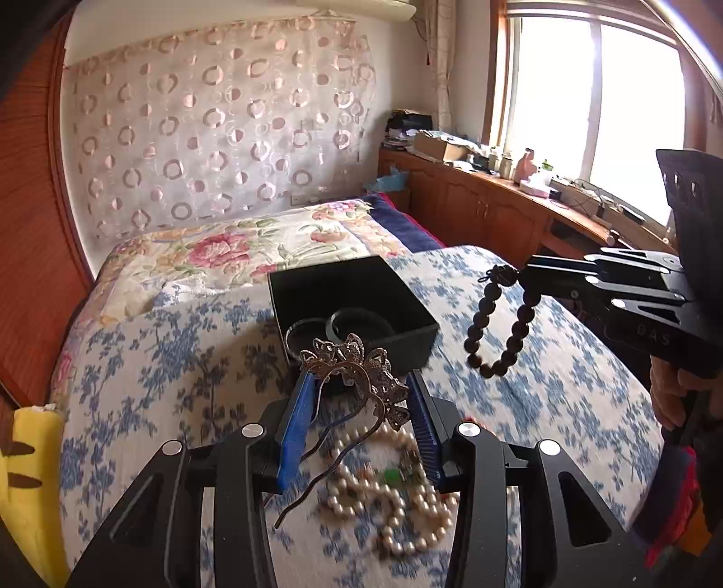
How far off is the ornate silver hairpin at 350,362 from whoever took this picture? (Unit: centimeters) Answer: 13.0 centimeters.
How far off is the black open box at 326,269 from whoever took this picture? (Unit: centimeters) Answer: 29.6 centimeters.
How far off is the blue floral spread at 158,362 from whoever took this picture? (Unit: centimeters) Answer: 23.8 centimeters.
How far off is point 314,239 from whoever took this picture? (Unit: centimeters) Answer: 109.8 centimeters.
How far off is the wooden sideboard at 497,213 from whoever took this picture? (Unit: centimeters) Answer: 131.0 centimeters.
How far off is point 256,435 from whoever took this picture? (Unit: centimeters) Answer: 7.3 centimeters.
